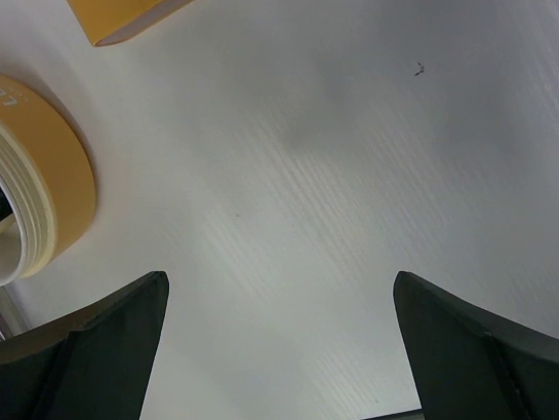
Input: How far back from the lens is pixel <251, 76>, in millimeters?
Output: 190
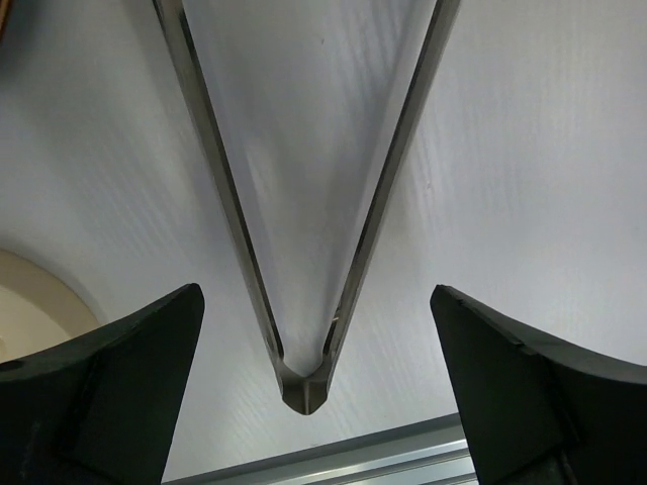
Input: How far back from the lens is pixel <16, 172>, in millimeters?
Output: 156
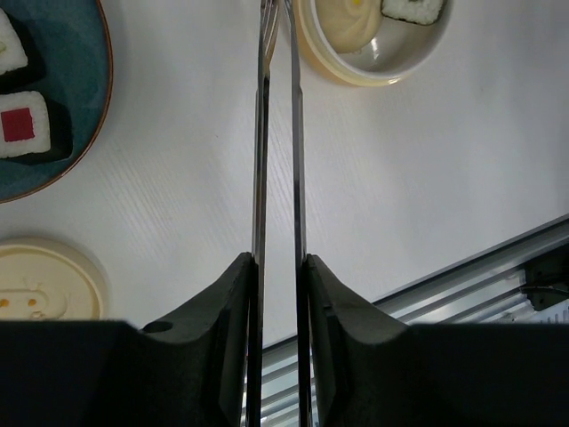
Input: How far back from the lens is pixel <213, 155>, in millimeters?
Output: 296
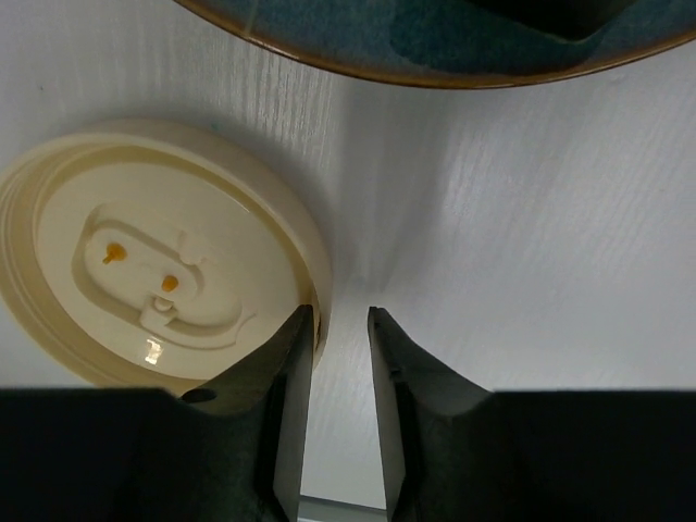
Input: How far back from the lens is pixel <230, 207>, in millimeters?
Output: 133
